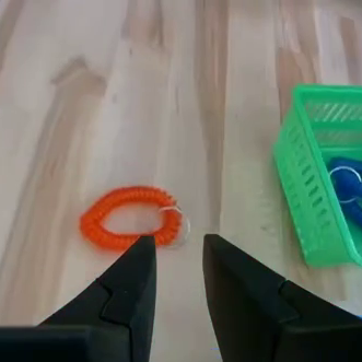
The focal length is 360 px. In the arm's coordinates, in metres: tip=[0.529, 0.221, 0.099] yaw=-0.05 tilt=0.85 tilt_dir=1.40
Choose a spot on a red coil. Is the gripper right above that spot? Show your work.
Red coil: at (132, 219)
Spot straight below the gripper: (147, 311)
Error right in the picture: about -0.012 m
Error up in the picture: about 0.053 m
Picture right, in the arm's axes = (cos(yaw), sin(yaw)) = (cos(-0.05), sin(-0.05)) = (0.999, -0.050)
Picture up, in the arm's axes = (-sin(yaw), cos(yaw)) = (0.050, 0.999)
Move = error right * picture right + error up * picture up = -0.012 * (0.999, -0.050) + 0.053 * (0.050, 0.999) = (-0.009, 0.054) m
Target = tip + move = (0.529, 0.221) + (-0.009, 0.054) = (0.520, 0.275) m
Distance to move = sqrt((-0.009)^2 + 0.054^2) = 0.055 m
Lined up (within 0.02 m)? 0.055 >= 0.02, so no
